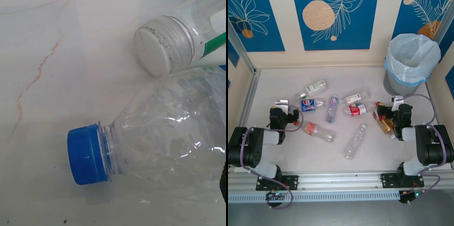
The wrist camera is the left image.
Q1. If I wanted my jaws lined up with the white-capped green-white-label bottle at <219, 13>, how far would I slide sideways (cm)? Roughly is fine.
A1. right by 8 cm

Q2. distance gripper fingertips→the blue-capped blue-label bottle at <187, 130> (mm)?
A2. approximately 60 mm

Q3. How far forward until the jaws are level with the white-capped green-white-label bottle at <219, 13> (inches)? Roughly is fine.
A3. approximately 4 in

